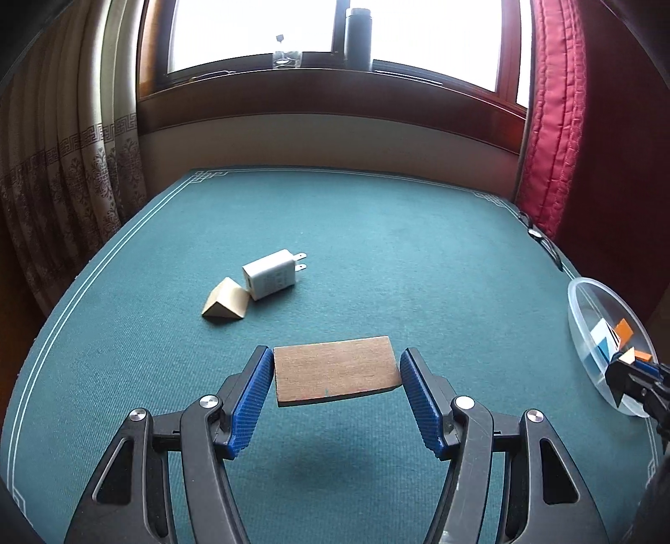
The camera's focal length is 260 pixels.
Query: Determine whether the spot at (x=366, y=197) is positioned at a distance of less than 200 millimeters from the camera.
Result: No.
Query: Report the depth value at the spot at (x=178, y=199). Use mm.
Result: It's roughly 378 millimeters from the lens.
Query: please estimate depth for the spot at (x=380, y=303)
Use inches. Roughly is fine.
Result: The spot at (x=380, y=303) sits about 9 inches away.
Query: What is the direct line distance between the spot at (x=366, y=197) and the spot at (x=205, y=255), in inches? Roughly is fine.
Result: About 11 inches apart.
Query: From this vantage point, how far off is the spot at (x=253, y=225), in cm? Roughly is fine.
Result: Looks like 32 centimeters.
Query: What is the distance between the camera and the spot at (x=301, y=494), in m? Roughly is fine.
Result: The spot at (x=301, y=494) sits about 0.11 meters away.
